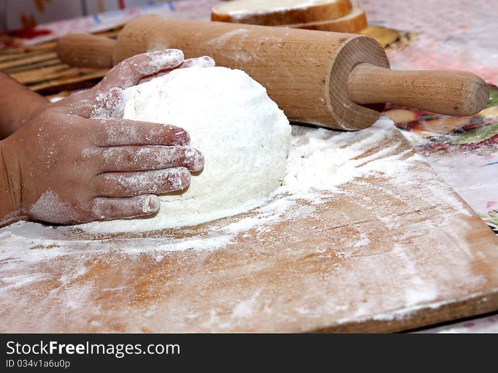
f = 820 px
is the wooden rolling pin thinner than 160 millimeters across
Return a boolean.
True

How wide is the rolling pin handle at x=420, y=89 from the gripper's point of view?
About 27 millimeters

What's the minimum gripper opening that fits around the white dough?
About 121 millimeters

